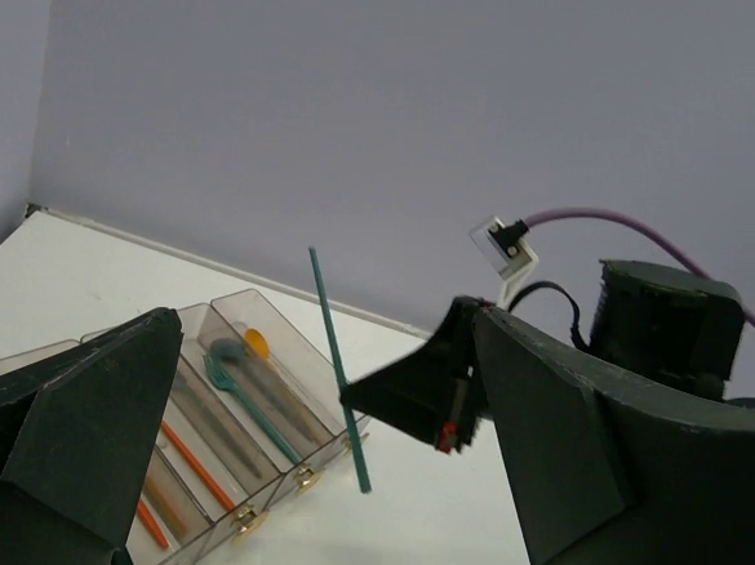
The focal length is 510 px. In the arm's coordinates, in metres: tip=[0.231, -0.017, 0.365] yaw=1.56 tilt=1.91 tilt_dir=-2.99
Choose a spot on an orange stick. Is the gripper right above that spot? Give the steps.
Orange stick: pixel (171, 435)
Spot straight below the gripper: below the image
Error right in the image ≈ -0.029 m
Error up in the image ≈ 0.228 m
Image right, in the arm's axes = (cos(yaw), sin(yaw)) = (cos(1.56), sin(1.56)) = (0.011, 1.000)
Image up, in the arm's axes = (-sin(yaw), cos(yaw)) = (-1.000, 0.011)
Move = error right × image right + error up × image up = -0.029 × (0.011, 1.000) + 0.228 × (-1.000, 0.011) = (-0.228, -0.026) m
Goal = tip + move = (0.231, -0.017) + (-0.228, -0.026) = (0.003, -0.043) m
Distance to move = √((-0.228)² + (-0.026)²) = 0.229 m
Lined up (within 0.02 m)? 0.229 ≥ 0.02, so no
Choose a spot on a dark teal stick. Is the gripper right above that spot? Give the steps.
Dark teal stick: pixel (340, 381)
Spot straight below the gripper: below the image
Error right in the image ≈ 0.077 m
Error up in the image ≈ 0.175 m
Image right, in the arm's axes = (cos(yaw), sin(yaw)) = (cos(1.56), sin(1.56)) = (0.011, 1.000)
Image up, in the arm's axes = (-sin(yaw), cos(yaw)) = (-1.000, 0.011)
Move = error right × image right + error up × image up = 0.077 × (0.011, 1.000) + 0.175 × (-1.000, 0.011) = (-0.174, 0.079) m
Goal = tip + move = (0.231, -0.017) + (-0.174, 0.079) = (0.057, 0.062) m
Distance to move = √((-0.174)² + 0.079²) = 0.191 m
Lined up (within 0.02 m)? 0.191 ≥ 0.02, so no
